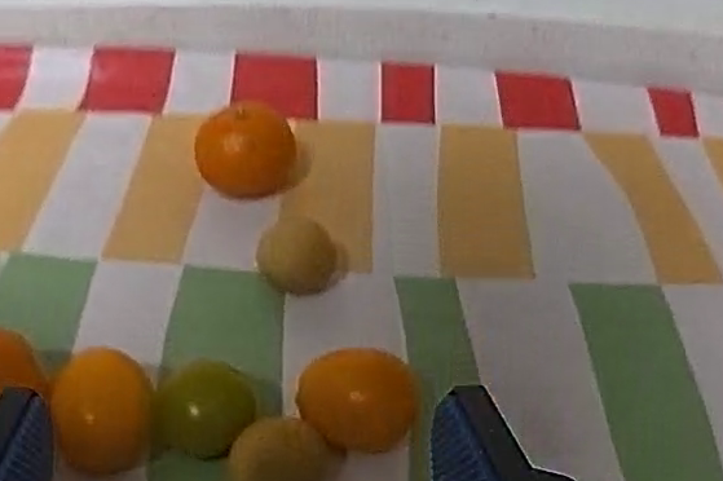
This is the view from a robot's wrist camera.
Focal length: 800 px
Input: After flipping this image so left swaps with right, is the orange near (245,149) on the right or left?
a) left
b) right
Output: b
Input: If the camera pans right, does the orange near (245,149) leave the frame later or earlier than whatever is at the centre right now?
a) later
b) earlier
Output: b
Input: If rows were numbered upward starting from the bottom edge, which of the orange near (245,149) or the tan fruit near (296,256) would be in a higher-numbered row?
a) the tan fruit
b) the orange
Output: b
Input: Sorting by position in the frame with the lowest in the image listed first, which of the orange near (245,149) or the tan fruit near (296,256) comes first?
a) the orange
b) the tan fruit
Output: b
